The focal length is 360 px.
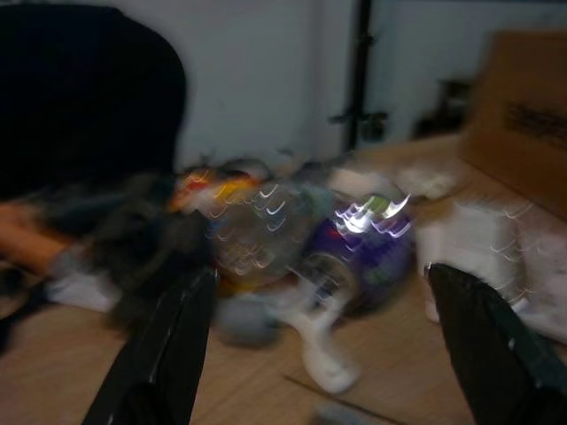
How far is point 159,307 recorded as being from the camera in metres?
0.08

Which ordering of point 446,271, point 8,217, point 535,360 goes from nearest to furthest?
point 535,360 → point 446,271 → point 8,217

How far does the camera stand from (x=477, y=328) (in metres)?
0.08

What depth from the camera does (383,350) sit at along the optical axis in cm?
24.9

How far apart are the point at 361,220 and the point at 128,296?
0.17 m

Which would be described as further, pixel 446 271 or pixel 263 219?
pixel 263 219

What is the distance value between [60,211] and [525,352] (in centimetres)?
30.3

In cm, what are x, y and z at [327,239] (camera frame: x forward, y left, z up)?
(26.2, -2.9, -2.0)

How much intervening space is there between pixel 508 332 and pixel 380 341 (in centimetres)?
19.6

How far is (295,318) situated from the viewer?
0.845ft

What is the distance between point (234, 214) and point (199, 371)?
17.2 cm

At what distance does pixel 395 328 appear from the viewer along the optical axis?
26.6cm

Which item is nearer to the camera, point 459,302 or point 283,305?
point 459,302

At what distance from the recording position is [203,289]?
9.2 cm

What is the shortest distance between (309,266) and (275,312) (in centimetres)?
4.1

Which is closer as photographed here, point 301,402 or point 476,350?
point 476,350

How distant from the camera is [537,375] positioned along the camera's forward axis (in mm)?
64

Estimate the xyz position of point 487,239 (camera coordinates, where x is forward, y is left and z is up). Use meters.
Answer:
(0.279, -0.156, -0.021)

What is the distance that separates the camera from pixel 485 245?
27.6 centimetres

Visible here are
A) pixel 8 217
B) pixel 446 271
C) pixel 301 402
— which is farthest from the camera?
pixel 8 217

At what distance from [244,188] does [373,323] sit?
14.0 cm

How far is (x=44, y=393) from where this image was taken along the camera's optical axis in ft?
0.72

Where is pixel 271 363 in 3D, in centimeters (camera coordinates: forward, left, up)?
(24.0, 1.0, -10.1)
